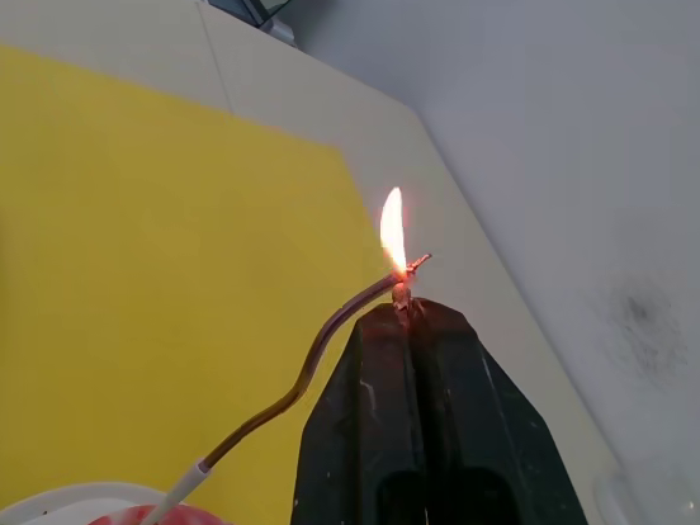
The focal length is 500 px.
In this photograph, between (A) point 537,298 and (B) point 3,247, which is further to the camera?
(A) point 537,298

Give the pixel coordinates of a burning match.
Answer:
(406, 274)

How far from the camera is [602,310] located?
0.57 metres

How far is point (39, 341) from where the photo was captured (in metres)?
0.21

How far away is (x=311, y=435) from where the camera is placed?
0.216 ft

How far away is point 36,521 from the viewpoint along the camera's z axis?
16.5cm

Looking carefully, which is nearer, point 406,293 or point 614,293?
point 406,293

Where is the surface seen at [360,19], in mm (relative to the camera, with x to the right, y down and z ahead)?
(19, -444, 901)

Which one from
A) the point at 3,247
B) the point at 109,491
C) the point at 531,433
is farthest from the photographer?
the point at 3,247

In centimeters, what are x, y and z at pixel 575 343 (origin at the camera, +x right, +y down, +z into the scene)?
(27.1, 9.7, 58.9)

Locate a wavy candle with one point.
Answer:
[291, 395]

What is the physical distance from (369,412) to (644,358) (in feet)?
1.89

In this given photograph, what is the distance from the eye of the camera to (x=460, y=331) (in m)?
0.08

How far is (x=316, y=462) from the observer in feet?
0.20

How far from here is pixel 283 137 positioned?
1.513 ft

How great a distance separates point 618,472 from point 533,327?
0.590 feet

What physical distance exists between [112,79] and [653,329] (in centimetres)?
57.2

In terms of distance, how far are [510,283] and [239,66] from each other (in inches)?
16.29

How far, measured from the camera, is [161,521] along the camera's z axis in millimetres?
160
